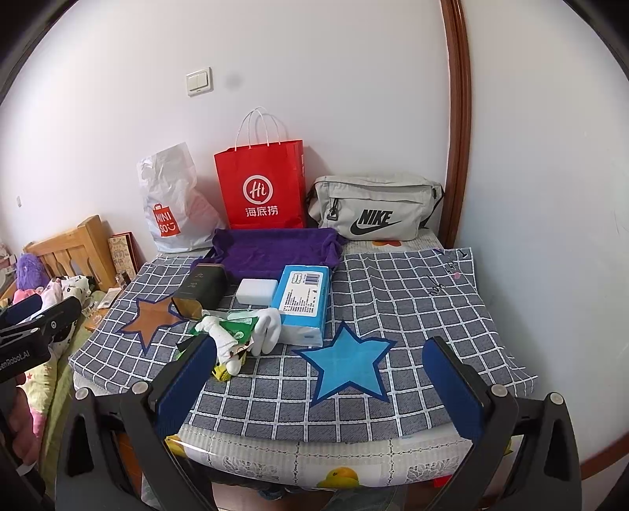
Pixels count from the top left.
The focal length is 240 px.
the surface at (521, 196) depth value ... 40cm
camera range to the surface at (201, 163) ... 69cm
farther item, the surface at (474, 187) vs the surface at (287, 401) ... the surface at (474, 187)
